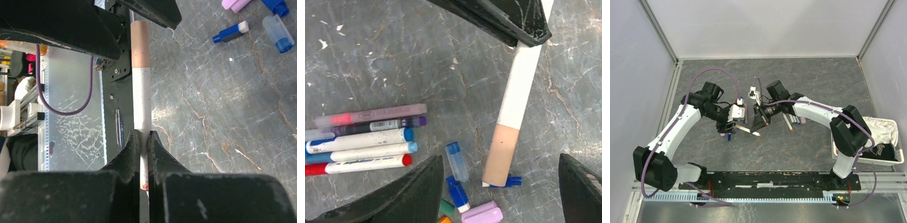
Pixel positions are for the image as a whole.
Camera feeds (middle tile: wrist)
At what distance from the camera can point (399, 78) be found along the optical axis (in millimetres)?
312

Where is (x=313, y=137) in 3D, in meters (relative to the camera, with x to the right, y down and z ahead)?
(-0.145, 0.028, 0.321)

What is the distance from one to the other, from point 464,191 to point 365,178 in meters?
0.112

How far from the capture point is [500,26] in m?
0.130

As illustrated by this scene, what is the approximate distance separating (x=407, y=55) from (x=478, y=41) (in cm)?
7.6

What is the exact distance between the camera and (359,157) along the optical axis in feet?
1.033

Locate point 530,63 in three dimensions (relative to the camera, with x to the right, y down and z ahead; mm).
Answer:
(40, -25, 141)

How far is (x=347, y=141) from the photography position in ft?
1.024

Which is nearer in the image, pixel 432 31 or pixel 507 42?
pixel 507 42

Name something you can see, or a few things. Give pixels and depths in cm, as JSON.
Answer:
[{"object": "pen", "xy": [518, 87], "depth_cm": 14.0}]

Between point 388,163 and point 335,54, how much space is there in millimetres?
129

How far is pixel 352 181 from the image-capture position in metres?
0.329

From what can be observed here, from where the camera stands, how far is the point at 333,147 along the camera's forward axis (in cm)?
31.6

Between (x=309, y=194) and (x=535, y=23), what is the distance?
318mm

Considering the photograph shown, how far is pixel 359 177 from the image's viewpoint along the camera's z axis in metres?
0.327

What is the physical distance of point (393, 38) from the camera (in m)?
0.311

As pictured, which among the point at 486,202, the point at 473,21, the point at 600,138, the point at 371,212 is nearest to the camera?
the point at 371,212

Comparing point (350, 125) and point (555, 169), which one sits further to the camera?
point (350, 125)
